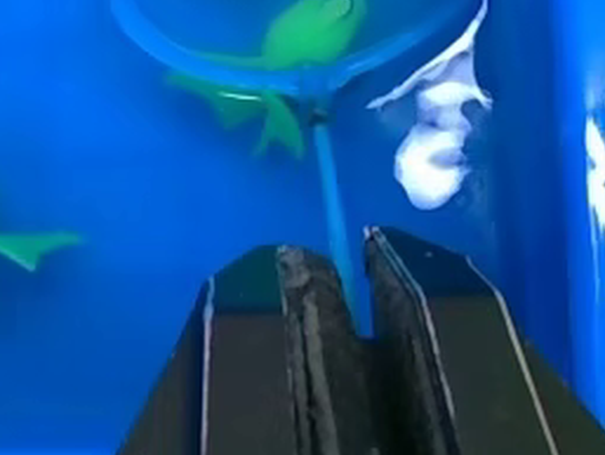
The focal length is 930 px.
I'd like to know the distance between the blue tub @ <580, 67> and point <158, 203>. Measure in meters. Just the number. 0.091
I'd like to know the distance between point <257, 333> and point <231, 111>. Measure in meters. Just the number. 0.102
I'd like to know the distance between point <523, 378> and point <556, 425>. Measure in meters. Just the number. 0.004
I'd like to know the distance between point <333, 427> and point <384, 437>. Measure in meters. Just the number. 0.004
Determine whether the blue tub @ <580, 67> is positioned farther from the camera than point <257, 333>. yes
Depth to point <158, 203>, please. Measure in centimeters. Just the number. 17.1
